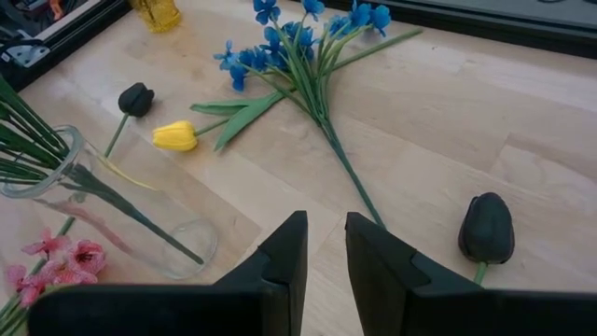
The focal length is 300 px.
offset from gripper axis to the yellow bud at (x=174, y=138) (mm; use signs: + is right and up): [-143, -25]
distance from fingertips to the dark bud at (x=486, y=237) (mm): 139
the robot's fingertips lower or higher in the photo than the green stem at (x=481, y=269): higher
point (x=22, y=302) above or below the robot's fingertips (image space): below
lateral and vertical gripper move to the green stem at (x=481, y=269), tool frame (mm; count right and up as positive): [110, -76]
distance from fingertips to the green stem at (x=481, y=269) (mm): 149
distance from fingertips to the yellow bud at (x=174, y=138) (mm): 258
